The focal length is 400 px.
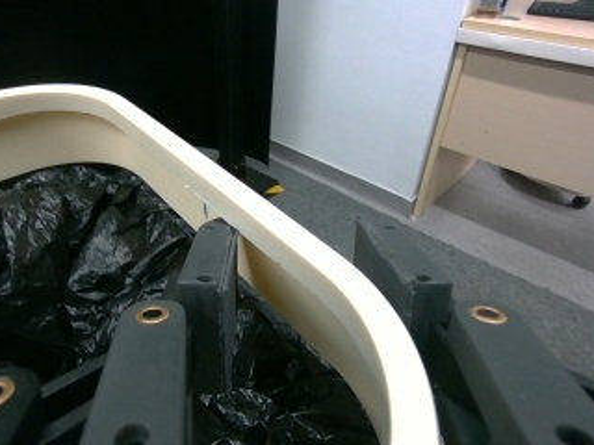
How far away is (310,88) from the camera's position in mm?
1719

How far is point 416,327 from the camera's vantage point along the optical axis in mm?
79

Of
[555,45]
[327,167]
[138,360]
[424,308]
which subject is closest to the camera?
[138,360]

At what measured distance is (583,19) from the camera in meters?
1.242

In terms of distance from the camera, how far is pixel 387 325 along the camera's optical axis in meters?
0.076

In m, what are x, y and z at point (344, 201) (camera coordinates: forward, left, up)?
(1.760, -0.199, 0.092)

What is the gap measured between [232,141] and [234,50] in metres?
0.372

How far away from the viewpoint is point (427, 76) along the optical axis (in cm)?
137.6

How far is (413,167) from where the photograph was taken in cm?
157.7

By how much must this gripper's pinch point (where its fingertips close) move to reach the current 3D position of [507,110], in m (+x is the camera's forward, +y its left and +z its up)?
(1.174, -0.642, 0.351)

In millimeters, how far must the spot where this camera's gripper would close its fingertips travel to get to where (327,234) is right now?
1476

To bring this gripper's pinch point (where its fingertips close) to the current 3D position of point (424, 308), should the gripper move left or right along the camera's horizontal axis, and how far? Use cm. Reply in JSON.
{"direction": "right", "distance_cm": 2.5}

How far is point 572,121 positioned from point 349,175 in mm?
808

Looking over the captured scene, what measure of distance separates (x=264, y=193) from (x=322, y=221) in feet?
0.983

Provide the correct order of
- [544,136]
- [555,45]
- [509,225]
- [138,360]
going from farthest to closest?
[509,225]
[544,136]
[555,45]
[138,360]

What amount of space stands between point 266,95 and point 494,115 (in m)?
0.802

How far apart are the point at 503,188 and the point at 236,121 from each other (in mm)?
1207

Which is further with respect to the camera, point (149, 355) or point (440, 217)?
point (440, 217)

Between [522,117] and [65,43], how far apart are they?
4.633 feet

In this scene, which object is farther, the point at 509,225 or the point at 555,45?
the point at 509,225

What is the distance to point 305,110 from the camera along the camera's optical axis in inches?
70.77

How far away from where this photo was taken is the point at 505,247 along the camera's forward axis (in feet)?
5.058

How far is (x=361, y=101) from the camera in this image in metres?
1.589

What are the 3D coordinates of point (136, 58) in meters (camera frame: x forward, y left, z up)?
(1.380, 0.570, 0.583)

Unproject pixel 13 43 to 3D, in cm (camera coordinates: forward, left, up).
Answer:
(107.5, 80.6, 51.2)

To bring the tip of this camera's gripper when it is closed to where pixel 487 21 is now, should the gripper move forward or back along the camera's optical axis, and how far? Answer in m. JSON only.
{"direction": "forward", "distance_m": 1.116}

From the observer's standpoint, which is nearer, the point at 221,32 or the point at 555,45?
the point at 555,45
